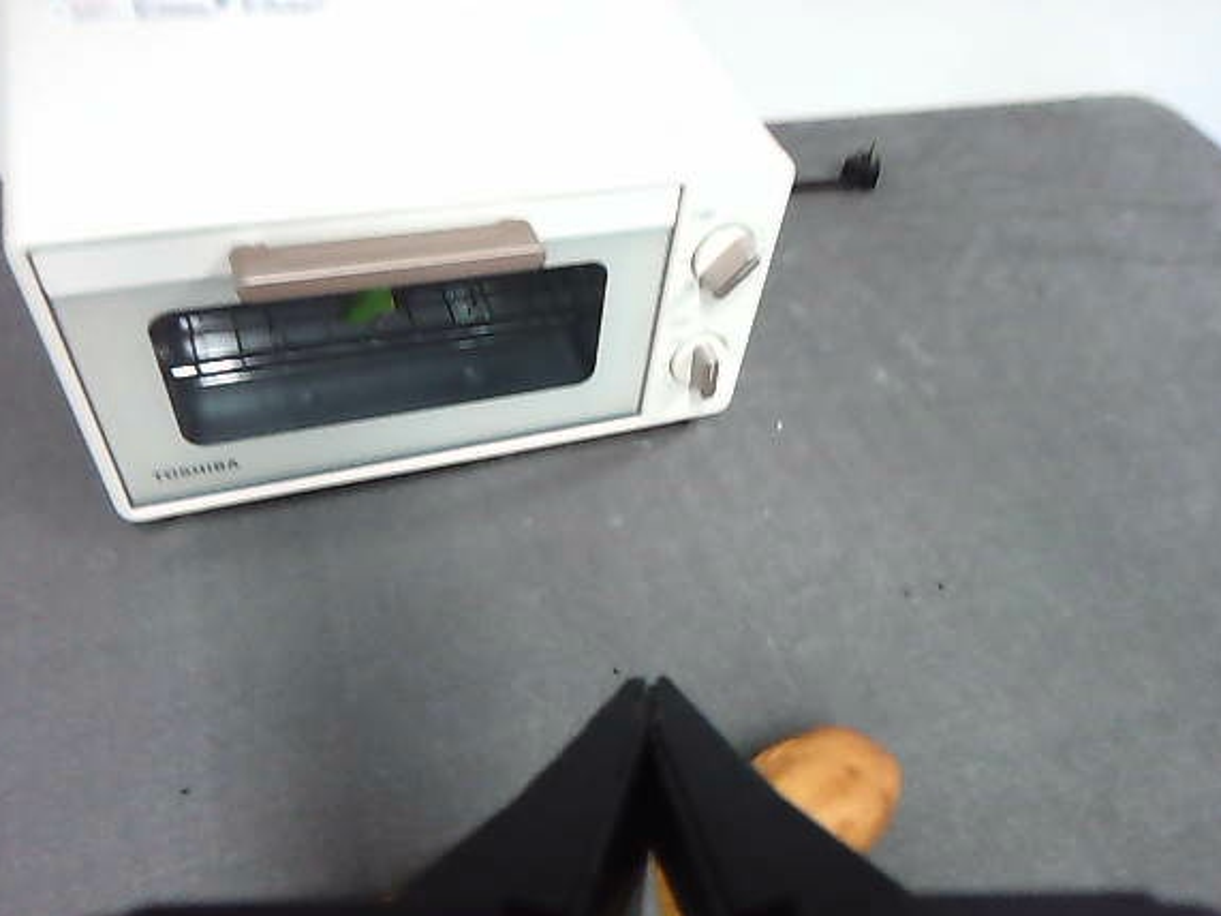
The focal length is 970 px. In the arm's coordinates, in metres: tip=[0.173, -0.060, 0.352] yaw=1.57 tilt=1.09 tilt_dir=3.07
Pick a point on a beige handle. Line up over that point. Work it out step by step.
Beige handle: pixel (315, 268)
Spot straight below the gripper: below the picture
Gap right in the picture ≈ -0.123 m
Gap up in the picture ≈ 0.295 m
Picture right, in the arm's axes = (cos(yaw), sin(yaw)) = (cos(1.57), sin(1.57)) = (0.001, 1.000)
Picture up, in the arm's axes = (-sin(yaw), cos(yaw)) = (-1.000, 0.001)
Move = gap right × picture right + gap up × picture up = -0.123 × (0.001, 1.000) + 0.295 × (-1.000, 0.001) = (-0.295, -0.123) m
New position = tip + move = (0.173, -0.060) + (-0.295, -0.123) = (-0.122, -0.183) m
Length of the move = √((-0.295)² + (-0.123)²) = 0.320 m
Lined up before moving (within 0.02 m)? 0.320 ≥ 0.02, so no
